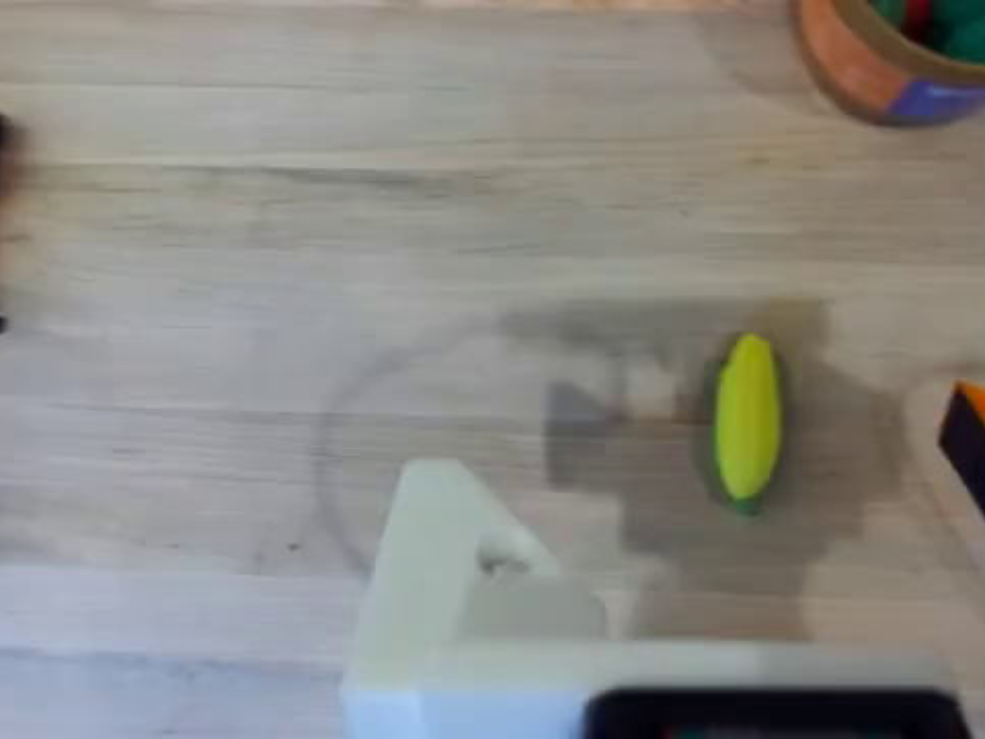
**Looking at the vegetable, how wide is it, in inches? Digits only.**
1.3

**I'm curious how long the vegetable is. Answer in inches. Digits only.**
3.6

